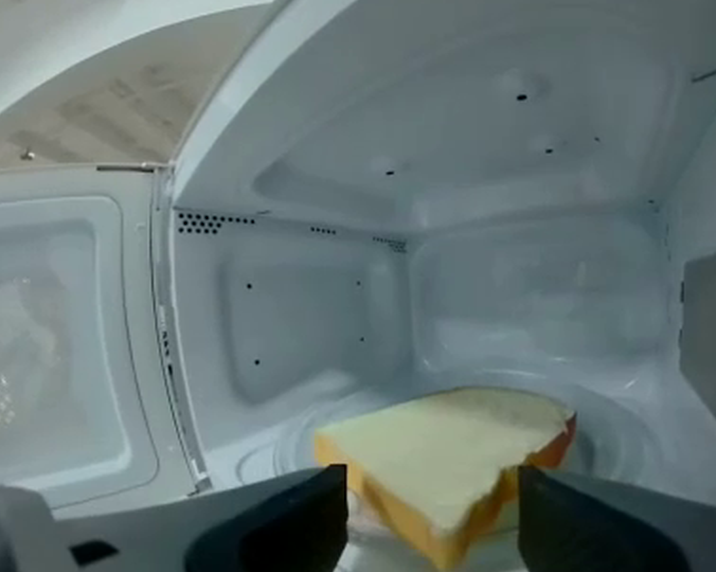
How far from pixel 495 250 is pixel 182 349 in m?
0.309

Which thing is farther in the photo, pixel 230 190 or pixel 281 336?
pixel 281 336

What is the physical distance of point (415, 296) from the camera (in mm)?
382

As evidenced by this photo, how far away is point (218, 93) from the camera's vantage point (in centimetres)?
12.5

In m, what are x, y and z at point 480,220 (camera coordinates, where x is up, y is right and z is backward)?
(0.074, 0.129, -0.290)

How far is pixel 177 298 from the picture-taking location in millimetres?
192

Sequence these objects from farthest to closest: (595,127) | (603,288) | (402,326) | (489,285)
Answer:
(402,326)
(489,285)
(603,288)
(595,127)

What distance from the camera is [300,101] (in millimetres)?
100

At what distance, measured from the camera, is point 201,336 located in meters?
0.204

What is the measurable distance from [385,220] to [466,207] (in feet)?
0.287

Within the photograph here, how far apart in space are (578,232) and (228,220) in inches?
12.23

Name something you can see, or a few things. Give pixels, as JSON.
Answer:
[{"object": "turntable", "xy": [624, 430]}, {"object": "food", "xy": [453, 455]}]

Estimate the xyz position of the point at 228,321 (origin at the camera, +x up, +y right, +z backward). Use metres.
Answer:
(-0.026, -0.104, -0.225)

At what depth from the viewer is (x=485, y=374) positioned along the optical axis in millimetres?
305

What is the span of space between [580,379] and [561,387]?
23mm

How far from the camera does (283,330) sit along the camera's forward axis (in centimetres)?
26.7

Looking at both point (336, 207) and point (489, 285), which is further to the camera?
point (489, 285)

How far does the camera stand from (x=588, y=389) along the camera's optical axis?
0.211 metres
